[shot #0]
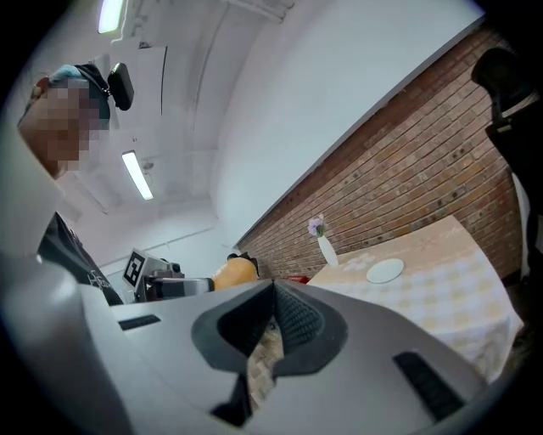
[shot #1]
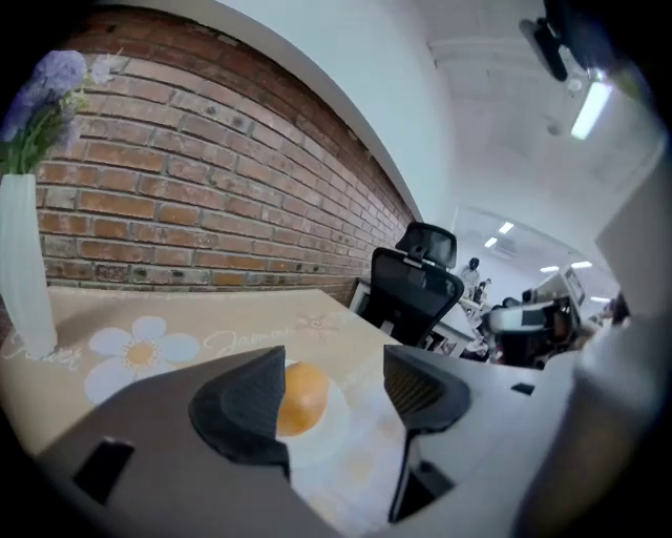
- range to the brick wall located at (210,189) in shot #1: 34.9 cm
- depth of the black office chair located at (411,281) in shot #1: 77.7 cm
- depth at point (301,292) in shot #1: 54.7 cm
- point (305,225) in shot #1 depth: 64.4 cm
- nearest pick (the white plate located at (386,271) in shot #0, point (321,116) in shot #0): the white plate located at (386,271) in shot #0
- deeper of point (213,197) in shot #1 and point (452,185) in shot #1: point (452,185) in shot #1
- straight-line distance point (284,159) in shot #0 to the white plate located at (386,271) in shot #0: 107.6 cm
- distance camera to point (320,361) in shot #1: 27.2 cm
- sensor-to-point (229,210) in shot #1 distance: 41.2 cm
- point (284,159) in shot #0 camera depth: 109.3 cm
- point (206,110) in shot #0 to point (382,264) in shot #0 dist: 264.6 cm
